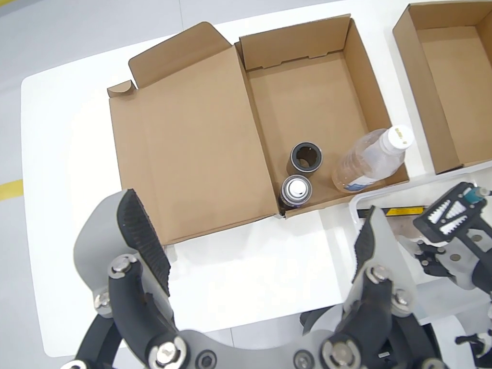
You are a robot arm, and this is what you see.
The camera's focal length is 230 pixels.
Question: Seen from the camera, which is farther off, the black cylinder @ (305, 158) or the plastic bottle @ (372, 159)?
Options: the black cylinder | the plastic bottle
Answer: the black cylinder

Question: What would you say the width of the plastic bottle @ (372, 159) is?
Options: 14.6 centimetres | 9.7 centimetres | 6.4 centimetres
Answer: 6.4 centimetres

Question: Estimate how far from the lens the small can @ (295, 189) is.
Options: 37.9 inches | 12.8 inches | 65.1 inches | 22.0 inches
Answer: 12.8 inches

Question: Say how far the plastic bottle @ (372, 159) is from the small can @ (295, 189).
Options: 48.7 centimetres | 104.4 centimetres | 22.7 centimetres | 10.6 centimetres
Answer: 10.6 centimetres

